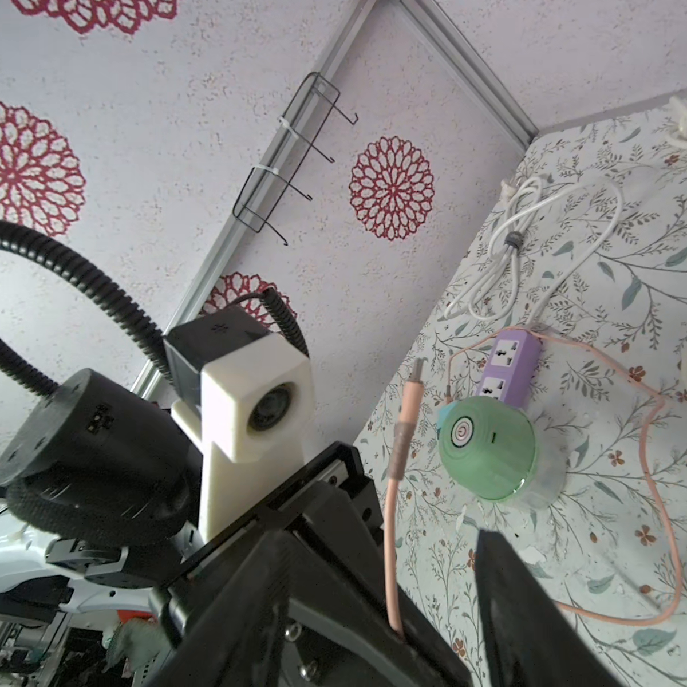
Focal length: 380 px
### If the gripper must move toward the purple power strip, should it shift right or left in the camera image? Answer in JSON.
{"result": "right"}

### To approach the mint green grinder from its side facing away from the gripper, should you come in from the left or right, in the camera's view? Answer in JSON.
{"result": "right"}

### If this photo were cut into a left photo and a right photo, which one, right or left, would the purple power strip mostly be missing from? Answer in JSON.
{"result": "left"}

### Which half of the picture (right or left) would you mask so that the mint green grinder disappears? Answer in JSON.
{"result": "right"}

